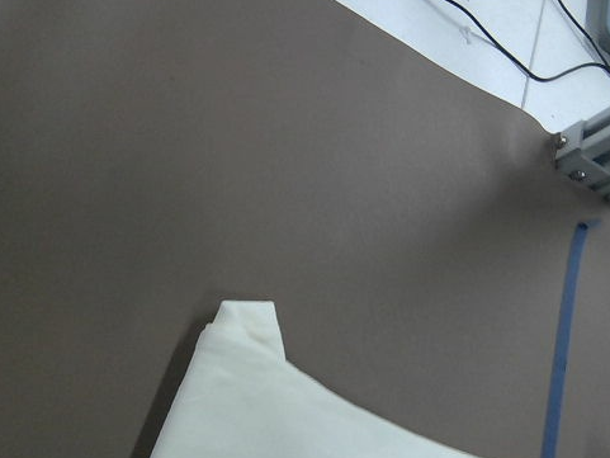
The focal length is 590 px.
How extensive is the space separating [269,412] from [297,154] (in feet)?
0.454

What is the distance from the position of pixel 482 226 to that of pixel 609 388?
128mm

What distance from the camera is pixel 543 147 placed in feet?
1.340

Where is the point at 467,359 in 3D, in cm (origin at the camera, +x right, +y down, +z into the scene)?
(9.1, 7.3, 32.9)

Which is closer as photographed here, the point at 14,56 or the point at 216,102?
the point at 14,56

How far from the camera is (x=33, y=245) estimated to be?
0.852 ft

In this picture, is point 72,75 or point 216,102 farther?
point 216,102

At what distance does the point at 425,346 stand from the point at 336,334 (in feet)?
0.176

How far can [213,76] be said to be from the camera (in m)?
0.324

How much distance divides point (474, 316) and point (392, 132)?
12.0cm

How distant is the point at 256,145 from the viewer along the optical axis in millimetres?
321

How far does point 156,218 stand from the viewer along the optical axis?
28.6 centimetres

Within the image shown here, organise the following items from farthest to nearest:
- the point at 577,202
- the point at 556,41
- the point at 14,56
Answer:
the point at 556,41 > the point at 577,202 > the point at 14,56

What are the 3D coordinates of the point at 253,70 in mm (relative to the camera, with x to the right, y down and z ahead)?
(-30, -91, 335)

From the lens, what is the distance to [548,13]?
649 mm

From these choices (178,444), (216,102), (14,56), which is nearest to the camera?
(178,444)

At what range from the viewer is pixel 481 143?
0.388 m

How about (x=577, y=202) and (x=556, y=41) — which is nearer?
(x=577, y=202)

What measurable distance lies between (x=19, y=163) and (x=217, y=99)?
0.343ft

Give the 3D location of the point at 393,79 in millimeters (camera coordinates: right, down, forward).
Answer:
(57, -96, 376)

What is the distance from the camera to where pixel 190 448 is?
0.840 ft

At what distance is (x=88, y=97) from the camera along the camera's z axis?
0.292 m

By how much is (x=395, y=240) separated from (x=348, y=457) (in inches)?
4.69
